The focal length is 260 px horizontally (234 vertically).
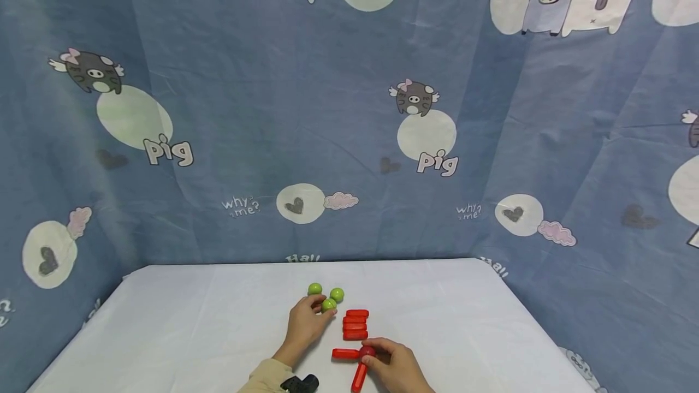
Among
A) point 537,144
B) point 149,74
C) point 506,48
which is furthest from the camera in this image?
point 537,144

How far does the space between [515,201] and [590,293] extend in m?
0.272

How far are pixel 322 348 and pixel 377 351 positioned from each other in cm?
11.1

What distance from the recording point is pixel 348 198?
27.80 inches

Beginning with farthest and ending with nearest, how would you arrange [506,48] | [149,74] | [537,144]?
[537,144] > [506,48] > [149,74]

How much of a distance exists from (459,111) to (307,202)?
0.427 meters

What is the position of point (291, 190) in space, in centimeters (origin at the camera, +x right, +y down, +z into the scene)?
(-16.7, -1.6, 65.4)

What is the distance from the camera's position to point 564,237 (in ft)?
1.983

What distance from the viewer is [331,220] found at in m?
0.734

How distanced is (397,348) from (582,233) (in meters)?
0.473

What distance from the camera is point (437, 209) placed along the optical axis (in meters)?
0.754

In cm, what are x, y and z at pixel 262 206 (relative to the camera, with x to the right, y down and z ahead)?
(-24.2, 2.8, 66.8)

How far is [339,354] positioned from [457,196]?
49.6 centimetres

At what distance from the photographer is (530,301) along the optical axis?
690 mm

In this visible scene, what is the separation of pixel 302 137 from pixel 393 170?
242 millimetres

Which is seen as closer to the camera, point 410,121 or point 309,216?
point 410,121

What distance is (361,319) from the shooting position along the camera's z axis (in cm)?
59.3

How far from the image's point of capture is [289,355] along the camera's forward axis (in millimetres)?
462

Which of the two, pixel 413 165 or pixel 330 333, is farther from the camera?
pixel 413 165

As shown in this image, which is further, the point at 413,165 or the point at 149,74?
the point at 413,165

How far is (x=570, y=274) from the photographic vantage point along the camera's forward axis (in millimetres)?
588

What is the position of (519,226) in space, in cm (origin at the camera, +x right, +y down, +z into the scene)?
(43.7, 9.3, 71.9)

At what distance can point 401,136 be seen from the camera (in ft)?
2.053
